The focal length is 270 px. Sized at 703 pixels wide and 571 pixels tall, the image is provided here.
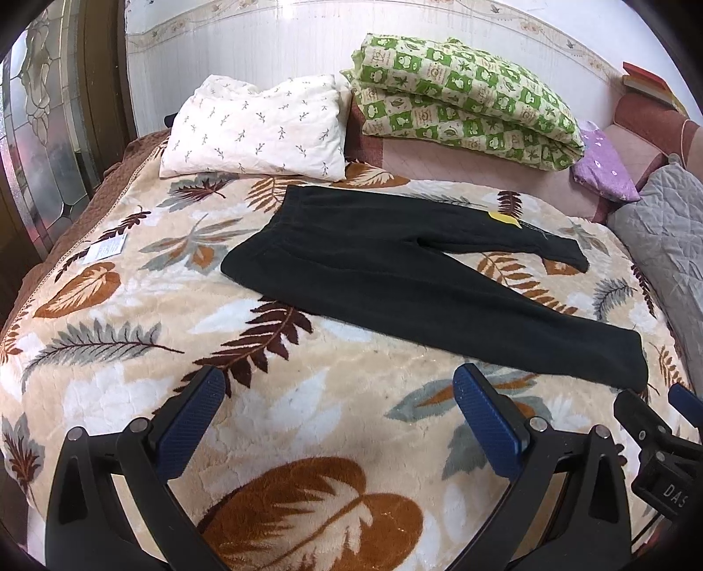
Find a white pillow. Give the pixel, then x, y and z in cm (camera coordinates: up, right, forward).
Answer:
[259,128], at (29.1, -14.2, 41.8)

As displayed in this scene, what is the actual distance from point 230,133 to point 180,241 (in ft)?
0.783

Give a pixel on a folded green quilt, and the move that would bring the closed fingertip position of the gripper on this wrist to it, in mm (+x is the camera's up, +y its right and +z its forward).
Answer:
(466, 101), offset (361, 226, 222)

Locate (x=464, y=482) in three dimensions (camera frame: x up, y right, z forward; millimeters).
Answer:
(-139, 90, 139)

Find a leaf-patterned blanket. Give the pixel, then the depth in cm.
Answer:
[132,352], 19.8 cm

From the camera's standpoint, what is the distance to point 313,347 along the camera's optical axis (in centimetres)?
22.6

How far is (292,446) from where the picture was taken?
162 mm

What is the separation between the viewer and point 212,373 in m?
0.096

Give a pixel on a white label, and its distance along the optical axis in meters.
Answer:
(106, 248), 0.317 meters

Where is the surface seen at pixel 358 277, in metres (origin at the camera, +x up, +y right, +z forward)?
(0.010, 0.021, 0.271)

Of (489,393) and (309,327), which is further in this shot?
(309,327)

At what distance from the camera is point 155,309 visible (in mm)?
238

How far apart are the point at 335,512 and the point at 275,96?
0.628m

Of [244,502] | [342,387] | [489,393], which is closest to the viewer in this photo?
[489,393]

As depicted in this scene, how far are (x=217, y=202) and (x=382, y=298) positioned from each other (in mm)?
335

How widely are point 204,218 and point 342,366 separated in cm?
31.9

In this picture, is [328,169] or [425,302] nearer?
[425,302]

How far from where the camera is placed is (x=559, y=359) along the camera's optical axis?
0.680 feet

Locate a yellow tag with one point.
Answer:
(505,218)

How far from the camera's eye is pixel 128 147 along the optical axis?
0.486 m

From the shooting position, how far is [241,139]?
42.0 centimetres

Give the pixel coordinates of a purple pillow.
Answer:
[606, 167]

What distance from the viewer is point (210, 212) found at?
39.3 cm
